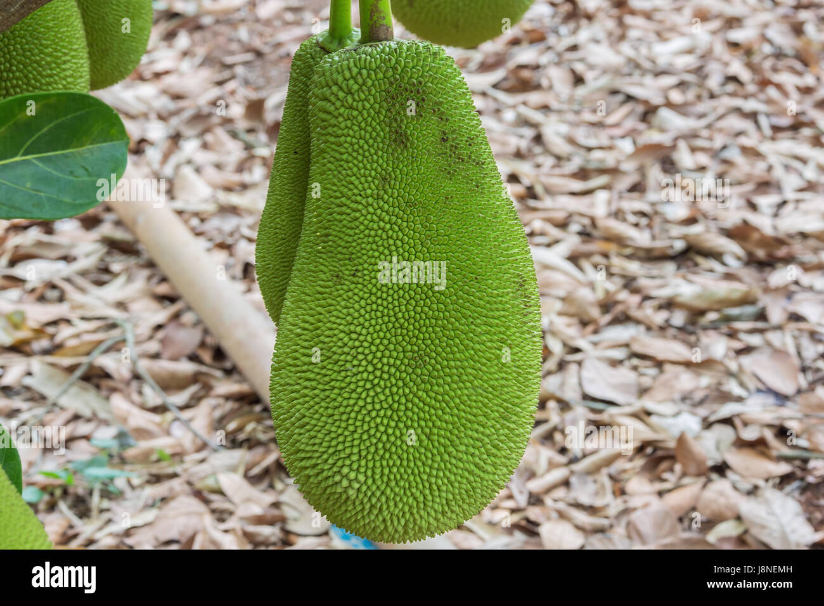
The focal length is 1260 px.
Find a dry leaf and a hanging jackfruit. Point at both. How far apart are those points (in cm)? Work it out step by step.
Dry leaf: pixel (777, 520), depth ≈ 160.9 cm
Hanging jackfruit: pixel (401, 301), depth ≈ 102.4 cm
Difference in the image plane ≈ 55.0 cm
Depth difference = 160.9 - 102.4 = 58.5 cm
Distance = √(difference in the image plane² + depth difference²) = √(55.0² + 58.5²) = 80.3 cm
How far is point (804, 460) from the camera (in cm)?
169.4
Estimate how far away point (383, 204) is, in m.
1.042
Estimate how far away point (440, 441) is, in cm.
102.3
